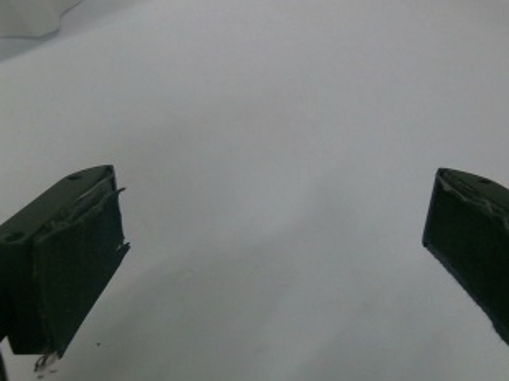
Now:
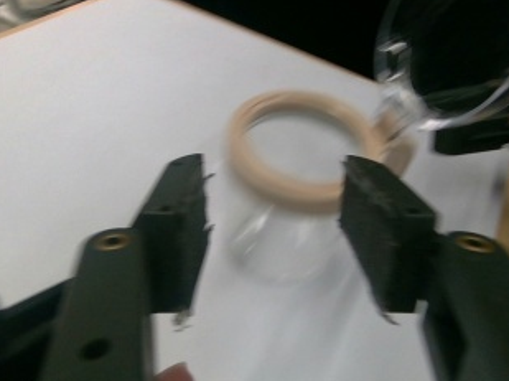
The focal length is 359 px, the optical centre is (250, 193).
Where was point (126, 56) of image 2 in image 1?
out of view
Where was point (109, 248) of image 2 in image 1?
on the gripper
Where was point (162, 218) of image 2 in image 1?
on the gripper
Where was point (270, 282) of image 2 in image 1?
out of view
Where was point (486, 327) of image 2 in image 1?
on the gripper
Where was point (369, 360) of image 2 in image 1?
out of view
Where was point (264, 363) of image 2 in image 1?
out of view
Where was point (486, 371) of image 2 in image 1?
on the gripper
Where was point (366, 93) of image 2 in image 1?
out of view
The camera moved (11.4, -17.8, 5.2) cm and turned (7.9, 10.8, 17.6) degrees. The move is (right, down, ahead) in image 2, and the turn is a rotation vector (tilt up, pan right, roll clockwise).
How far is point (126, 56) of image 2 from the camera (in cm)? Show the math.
Same point in image 1: out of view, so can't triangulate
Depth ≈ 38.2 cm
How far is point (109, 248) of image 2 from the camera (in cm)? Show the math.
Same point in image 1: it moves with the camera, so can't triangulate
Depth ≈ 7.5 cm
